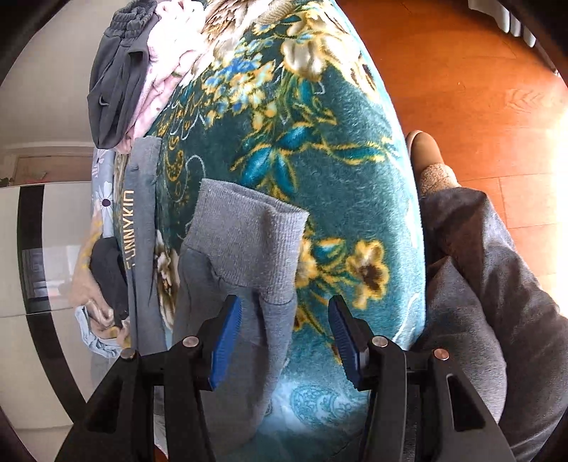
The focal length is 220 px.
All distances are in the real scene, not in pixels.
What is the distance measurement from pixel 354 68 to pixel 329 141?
2.92 inches

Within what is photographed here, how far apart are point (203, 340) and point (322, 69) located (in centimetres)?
18.4

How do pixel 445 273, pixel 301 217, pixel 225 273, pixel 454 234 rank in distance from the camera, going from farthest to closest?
pixel 454 234 → pixel 445 273 → pixel 225 273 → pixel 301 217

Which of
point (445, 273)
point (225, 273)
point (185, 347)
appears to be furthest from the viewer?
point (445, 273)

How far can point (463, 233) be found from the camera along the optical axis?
21.2 centimetres

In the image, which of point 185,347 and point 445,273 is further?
point 445,273

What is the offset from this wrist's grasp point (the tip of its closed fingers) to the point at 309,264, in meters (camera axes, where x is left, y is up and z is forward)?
(-0.016, 0.023, 0.015)

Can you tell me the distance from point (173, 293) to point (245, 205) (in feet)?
0.67

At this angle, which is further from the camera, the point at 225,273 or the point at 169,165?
the point at 169,165

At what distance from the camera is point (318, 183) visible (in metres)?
0.13

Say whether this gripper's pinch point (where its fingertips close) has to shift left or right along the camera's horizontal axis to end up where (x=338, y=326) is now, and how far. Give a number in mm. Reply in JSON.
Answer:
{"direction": "right", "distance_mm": 25}

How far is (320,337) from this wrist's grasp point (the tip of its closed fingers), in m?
0.04

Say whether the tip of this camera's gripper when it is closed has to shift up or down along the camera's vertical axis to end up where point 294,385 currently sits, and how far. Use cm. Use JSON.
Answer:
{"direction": "down", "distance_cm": 8.1}

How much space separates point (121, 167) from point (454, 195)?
2.590 feet

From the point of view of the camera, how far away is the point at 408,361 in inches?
2.60

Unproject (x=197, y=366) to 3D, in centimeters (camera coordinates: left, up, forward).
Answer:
(3.2, -4.5, 6.7)

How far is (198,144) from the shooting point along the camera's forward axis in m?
0.20

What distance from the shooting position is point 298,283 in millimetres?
148

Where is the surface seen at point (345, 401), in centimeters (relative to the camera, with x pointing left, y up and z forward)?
(-4.8, -12.2, 13.3)

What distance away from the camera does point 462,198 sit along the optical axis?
0.23m

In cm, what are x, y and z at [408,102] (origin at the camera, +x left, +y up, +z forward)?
(-33.5, 38.1, 42.3)

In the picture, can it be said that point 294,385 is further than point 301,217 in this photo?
Yes

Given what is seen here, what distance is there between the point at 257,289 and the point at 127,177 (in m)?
0.34

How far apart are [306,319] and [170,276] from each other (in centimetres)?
20.6

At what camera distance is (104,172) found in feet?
1.84

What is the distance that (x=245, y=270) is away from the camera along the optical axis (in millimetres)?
133

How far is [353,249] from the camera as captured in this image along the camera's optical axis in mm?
127
